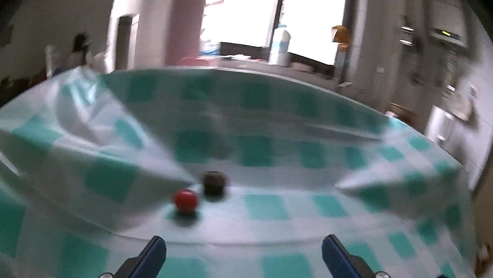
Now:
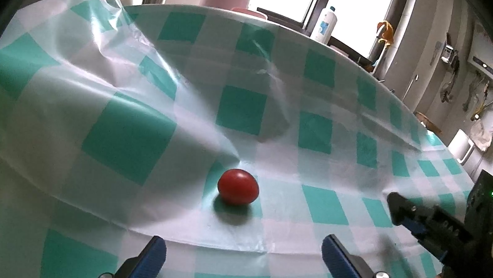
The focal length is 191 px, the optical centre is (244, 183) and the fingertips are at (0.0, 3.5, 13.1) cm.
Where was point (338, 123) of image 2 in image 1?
[279, 138]
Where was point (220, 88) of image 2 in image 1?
[174, 133]
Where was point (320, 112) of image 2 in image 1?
[260, 133]
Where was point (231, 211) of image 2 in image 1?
[182, 217]
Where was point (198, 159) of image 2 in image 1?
[159, 186]
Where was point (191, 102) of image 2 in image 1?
[153, 148]
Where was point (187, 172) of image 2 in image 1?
[151, 195]
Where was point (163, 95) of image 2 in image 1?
[132, 147]
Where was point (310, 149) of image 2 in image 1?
[252, 165]
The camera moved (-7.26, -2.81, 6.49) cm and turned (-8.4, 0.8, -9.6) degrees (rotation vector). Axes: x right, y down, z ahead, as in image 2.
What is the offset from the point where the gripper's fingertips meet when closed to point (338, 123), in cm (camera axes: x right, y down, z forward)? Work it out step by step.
Match in image 1: (279, 138)
Lens distortion: too large to triangulate
Depth by eye ≈ 26.6 cm
Right of the camera ≈ 14.9 cm
Down from the camera ≈ -9.5 cm
Offset = (right, down, depth) − fingertips = (14.9, -9.5, 26.6) − (0.0, 3.5, 13.1) = (14.9, -13.0, 13.5) cm
Between the fingers? no
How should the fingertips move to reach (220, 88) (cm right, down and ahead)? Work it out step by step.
Match in image 1: (174, 133)
Lens distortion: too large to triangulate
Depth by eye ≈ 22.0 cm
Right of the camera ≈ -3.1 cm
Down from the camera ≈ -12.0 cm
Offset = (right, down, depth) − fingertips = (-3.1, -12.0, 22.0) − (0.0, 3.5, 13.1) = (-3.1, -15.5, 8.9) cm
Between the fingers? no
